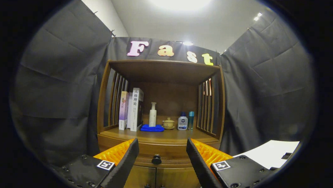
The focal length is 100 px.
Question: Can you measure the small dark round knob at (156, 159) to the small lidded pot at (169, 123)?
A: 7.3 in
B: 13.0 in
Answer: B

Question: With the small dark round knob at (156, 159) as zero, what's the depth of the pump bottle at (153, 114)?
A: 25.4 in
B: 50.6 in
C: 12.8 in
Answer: C

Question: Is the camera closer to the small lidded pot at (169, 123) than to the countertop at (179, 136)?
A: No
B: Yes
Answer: A

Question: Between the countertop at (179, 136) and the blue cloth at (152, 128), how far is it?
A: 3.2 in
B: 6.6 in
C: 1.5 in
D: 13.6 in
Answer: B

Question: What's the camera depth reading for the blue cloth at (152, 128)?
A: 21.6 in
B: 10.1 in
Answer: A

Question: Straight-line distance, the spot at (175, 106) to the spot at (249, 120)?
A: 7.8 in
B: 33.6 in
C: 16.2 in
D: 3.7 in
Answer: B

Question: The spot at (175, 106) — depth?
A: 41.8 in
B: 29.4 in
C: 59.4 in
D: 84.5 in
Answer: B

